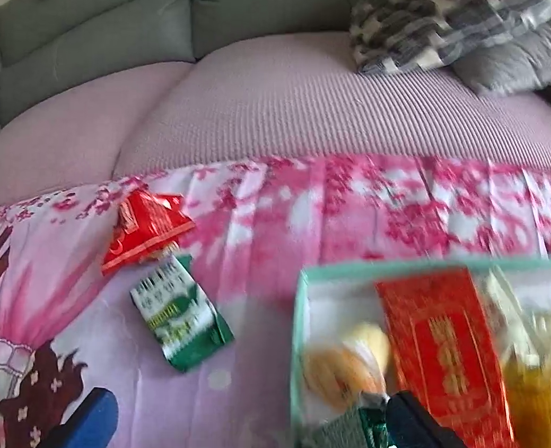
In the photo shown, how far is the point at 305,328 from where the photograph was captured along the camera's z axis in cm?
17.6

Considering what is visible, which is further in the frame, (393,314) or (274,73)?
(274,73)

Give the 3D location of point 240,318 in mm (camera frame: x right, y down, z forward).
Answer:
(-22, 60, 199)

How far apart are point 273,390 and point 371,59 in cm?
42.7

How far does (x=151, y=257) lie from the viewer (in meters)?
0.23

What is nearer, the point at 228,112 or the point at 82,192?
the point at 82,192

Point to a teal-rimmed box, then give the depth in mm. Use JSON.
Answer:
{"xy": [296, 345], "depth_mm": 153}

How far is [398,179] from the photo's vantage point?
279 mm

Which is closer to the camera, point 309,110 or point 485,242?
point 485,242

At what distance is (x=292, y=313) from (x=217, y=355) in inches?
2.09

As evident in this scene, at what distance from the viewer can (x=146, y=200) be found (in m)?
0.22

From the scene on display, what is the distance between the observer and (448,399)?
0.12 metres

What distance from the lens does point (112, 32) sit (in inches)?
28.70

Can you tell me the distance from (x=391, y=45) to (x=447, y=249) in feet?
1.04

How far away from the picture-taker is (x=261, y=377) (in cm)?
16.9

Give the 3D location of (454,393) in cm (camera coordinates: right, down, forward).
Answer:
(8.6, 7.3, 12.1)

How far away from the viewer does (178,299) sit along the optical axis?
187mm

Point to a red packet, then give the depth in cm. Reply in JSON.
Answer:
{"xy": [443, 358], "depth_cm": 13.6}

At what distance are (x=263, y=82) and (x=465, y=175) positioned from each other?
29.7 cm
